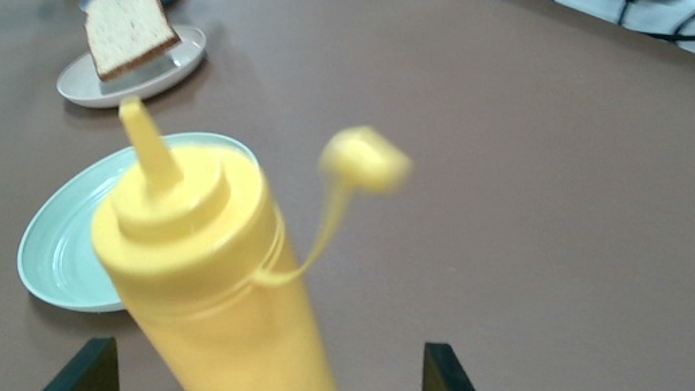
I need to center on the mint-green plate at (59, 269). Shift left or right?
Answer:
Going by the photo, left.
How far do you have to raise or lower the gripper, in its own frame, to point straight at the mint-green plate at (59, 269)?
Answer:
Go 4.7 centimeters down.
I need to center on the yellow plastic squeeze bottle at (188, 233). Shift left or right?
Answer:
Going by the photo, left.
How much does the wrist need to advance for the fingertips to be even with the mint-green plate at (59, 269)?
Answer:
The mint-green plate at (59, 269): 23.0 centimeters.
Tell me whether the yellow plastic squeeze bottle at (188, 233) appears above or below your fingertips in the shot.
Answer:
The yellow plastic squeeze bottle at (188, 233) appears above the fingertips in the shot.
